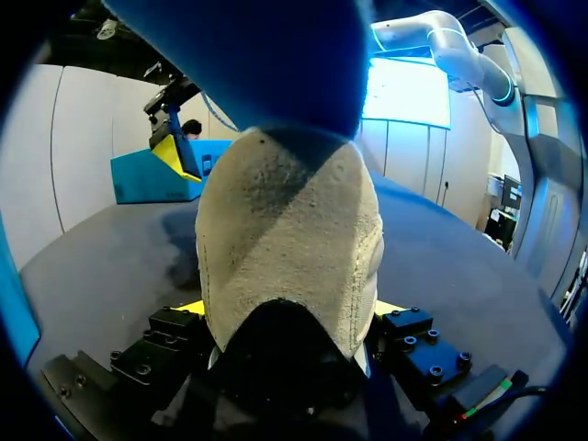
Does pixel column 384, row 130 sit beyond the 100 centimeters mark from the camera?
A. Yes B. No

A. Yes

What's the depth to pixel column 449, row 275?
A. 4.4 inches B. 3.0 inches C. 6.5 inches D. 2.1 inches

C. 6.5 inches

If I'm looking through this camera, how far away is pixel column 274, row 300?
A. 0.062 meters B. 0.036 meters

A. 0.062 meters

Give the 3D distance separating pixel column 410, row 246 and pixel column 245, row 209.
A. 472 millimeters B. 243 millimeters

B. 243 millimeters

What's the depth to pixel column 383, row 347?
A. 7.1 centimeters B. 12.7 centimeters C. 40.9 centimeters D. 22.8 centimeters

A. 7.1 centimeters

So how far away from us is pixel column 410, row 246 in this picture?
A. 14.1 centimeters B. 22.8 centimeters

B. 22.8 centimeters

